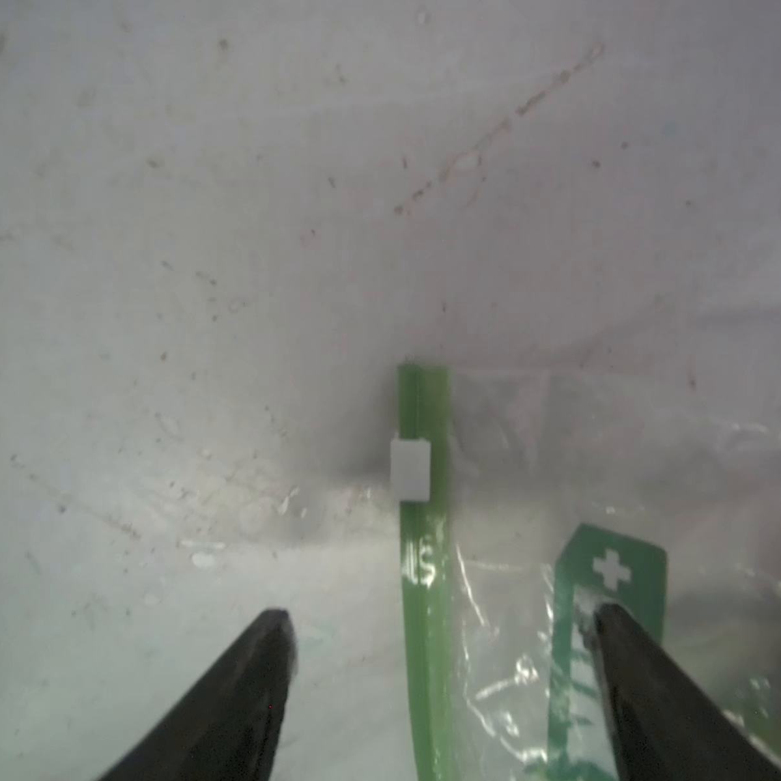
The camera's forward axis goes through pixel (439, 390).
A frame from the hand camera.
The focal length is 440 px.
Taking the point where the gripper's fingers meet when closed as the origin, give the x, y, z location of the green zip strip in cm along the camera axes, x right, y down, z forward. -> (-0.5, 2.4, 3.6)
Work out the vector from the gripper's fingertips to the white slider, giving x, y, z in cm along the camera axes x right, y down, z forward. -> (-0.7, -3.0, 1.8)
